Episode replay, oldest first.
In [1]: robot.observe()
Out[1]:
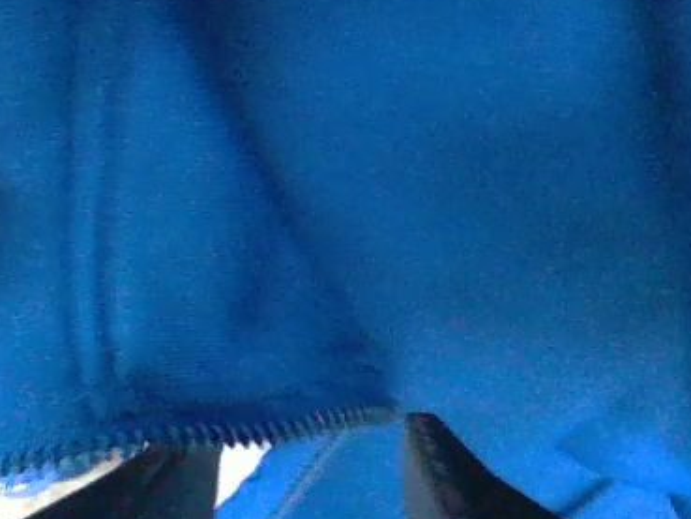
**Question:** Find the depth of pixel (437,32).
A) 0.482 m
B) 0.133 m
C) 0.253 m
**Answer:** B

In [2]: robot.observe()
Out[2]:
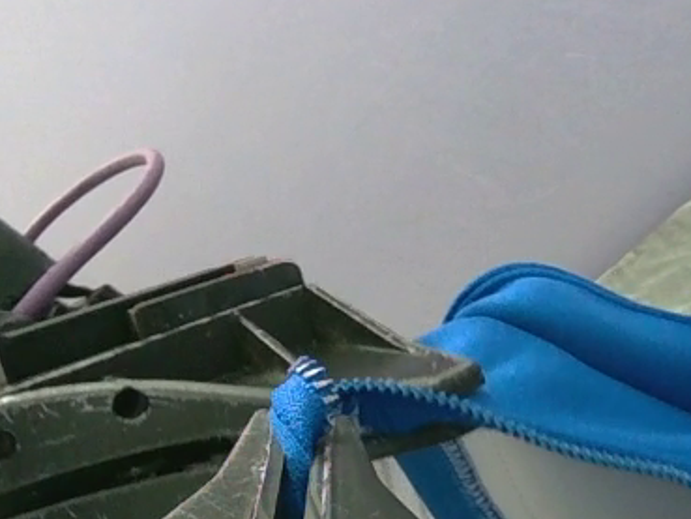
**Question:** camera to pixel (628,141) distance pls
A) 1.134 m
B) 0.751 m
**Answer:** B

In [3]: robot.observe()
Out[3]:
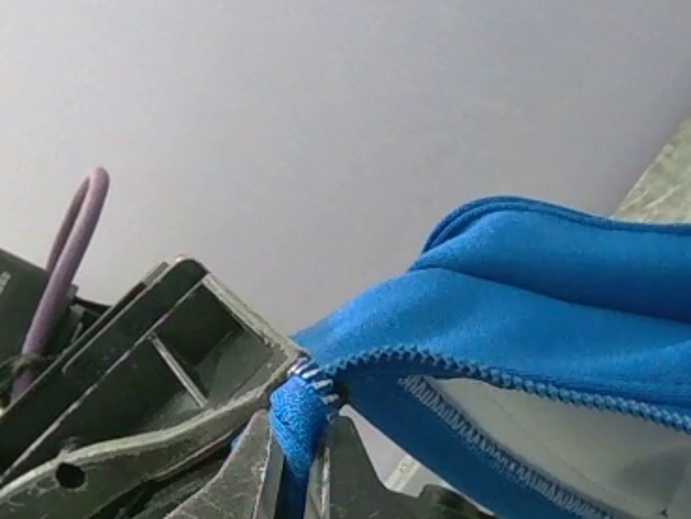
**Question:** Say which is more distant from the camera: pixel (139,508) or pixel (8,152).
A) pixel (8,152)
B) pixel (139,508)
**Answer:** A

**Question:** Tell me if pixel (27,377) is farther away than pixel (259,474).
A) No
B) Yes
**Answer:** B

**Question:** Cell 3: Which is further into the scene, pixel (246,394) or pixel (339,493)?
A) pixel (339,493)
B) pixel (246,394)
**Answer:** B

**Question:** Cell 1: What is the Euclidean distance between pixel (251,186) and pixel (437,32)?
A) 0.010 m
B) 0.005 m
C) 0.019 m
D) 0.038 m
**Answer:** D

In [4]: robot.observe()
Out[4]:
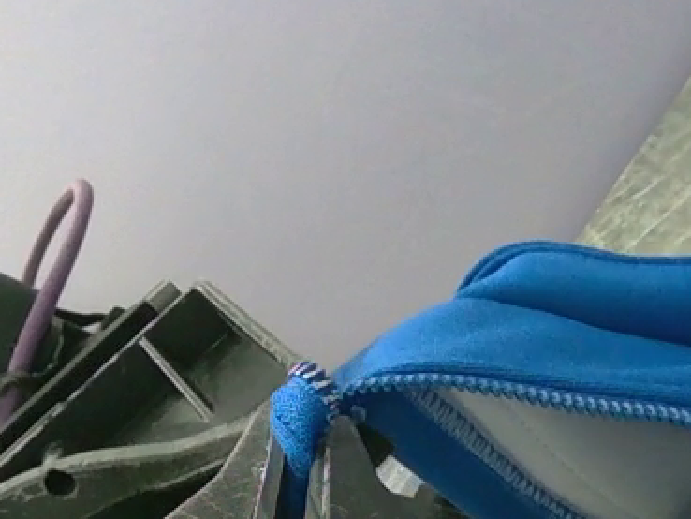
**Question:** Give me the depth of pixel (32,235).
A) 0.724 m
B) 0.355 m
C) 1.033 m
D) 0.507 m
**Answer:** A

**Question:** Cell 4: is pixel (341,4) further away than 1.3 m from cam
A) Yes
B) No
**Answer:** B

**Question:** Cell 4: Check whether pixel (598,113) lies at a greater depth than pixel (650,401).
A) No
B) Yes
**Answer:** B

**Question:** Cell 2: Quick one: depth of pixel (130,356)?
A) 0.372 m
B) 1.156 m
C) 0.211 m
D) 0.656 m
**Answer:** C

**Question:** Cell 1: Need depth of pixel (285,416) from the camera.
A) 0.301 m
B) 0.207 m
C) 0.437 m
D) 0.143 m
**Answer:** D

